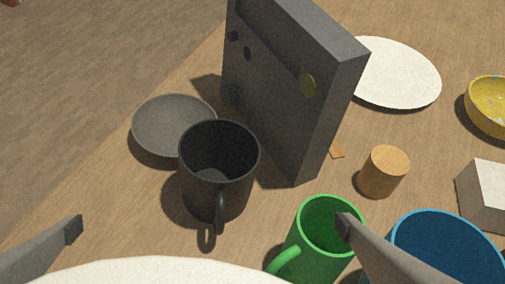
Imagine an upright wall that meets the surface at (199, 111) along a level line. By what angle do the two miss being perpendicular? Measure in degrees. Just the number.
47
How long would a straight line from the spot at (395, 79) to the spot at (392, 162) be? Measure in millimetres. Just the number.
240
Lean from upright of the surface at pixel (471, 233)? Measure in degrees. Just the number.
1
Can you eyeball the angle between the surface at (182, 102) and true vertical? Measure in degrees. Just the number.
40
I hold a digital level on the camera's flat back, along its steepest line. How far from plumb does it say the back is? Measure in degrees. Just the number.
49
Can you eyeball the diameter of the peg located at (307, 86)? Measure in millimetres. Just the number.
25
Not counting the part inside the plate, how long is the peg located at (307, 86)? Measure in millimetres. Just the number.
7
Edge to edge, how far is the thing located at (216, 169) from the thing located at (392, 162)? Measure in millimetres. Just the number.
146
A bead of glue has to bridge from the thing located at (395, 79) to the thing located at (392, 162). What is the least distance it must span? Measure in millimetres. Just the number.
118
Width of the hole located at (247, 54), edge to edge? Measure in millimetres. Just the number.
21
